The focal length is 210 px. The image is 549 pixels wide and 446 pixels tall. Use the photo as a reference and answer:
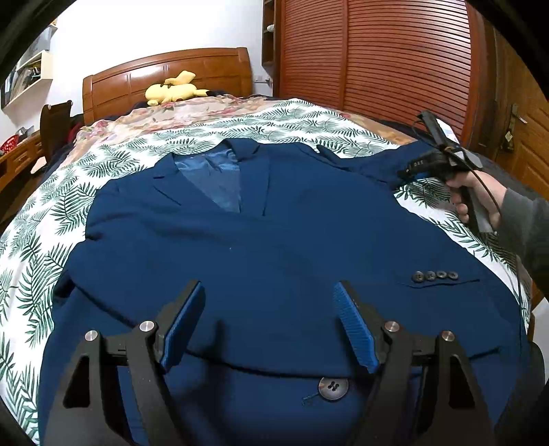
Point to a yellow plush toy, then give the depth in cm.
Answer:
[175, 91], 114.6 cm

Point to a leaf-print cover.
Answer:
(41, 220)

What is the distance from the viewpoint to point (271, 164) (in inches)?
14.44

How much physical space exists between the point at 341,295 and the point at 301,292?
0.07m

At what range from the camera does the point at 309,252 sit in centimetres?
20.2

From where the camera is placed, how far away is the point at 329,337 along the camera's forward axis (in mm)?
129

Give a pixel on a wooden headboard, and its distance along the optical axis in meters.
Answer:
(165, 72), 1.166 meters

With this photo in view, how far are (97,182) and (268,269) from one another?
44.6 centimetres

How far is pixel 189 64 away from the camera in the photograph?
122.3cm

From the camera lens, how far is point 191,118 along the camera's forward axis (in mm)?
898

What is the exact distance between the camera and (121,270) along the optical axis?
0.16 metres

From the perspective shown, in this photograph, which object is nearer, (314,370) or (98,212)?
(314,370)

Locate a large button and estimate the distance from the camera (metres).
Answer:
(332, 388), 0.098 metres

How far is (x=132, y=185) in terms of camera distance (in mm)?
311

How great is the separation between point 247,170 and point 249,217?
137 mm

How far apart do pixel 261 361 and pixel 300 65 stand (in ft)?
5.06

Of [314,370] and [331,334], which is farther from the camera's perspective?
[331,334]

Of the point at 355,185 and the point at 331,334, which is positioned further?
the point at 355,185

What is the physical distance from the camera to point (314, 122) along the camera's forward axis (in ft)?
2.13

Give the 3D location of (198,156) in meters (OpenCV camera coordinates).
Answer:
(-0.150, -0.161, 0.411)

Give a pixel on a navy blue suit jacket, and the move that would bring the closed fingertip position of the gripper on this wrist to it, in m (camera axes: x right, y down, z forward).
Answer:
(275, 240), offset (0.006, -0.027, 0.086)

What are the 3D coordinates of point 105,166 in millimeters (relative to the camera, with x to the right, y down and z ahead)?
(-432, -173, 416)
